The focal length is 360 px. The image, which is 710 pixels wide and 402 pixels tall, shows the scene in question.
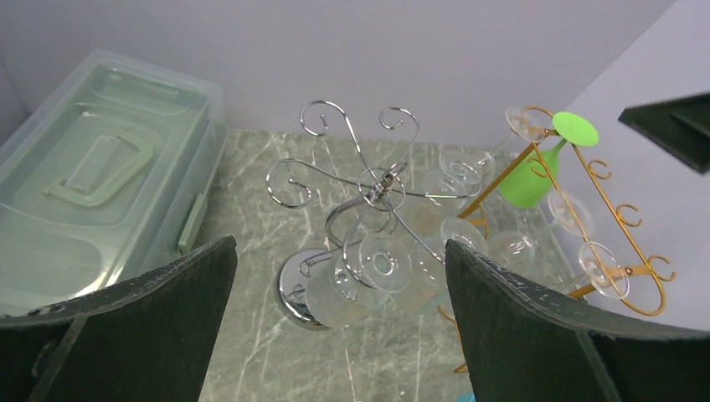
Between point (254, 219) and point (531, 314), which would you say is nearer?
point (531, 314)

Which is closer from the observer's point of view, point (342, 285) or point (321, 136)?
point (342, 285)

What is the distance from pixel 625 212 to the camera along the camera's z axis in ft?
2.659

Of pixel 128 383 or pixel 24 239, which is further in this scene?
pixel 24 239

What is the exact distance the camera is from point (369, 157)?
0.876 metres

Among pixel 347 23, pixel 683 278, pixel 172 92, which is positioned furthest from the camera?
pixel 683 278

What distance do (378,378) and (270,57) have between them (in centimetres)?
60.5

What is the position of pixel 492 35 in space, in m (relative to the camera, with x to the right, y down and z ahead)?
(0.280, -0.339, 0.724)

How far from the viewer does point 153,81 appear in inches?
20.83

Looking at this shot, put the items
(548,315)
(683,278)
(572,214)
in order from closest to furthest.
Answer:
(548,315), (572,214), (683,278)

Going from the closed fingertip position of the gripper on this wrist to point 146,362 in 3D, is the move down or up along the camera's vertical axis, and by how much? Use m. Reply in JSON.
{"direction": "down", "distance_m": 0.021}

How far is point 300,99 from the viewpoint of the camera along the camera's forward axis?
773 millimetres

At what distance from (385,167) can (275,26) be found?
39.4 cm

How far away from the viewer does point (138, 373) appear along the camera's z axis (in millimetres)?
83

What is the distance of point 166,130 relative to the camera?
0.490 m

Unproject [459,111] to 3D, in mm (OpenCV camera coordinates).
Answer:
(262, -228, 897)

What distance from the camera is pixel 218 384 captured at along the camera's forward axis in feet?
1.721

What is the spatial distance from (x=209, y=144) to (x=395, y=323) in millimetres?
447

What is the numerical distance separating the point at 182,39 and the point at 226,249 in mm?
619

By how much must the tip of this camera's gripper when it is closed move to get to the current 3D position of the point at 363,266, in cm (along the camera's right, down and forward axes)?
(1.5, 3.8, 16.6)

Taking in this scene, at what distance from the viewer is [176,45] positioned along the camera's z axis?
2.058 ft

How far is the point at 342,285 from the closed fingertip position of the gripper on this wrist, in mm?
194

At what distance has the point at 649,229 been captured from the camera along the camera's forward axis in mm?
765

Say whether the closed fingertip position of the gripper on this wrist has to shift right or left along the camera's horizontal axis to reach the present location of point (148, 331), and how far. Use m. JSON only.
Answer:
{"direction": "left", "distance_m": 0.044}

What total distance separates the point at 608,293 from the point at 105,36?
81.6 centimetres

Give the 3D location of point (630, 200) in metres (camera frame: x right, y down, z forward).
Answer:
(0.619, -0.006, 0.801)

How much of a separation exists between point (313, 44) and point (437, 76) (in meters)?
0.285
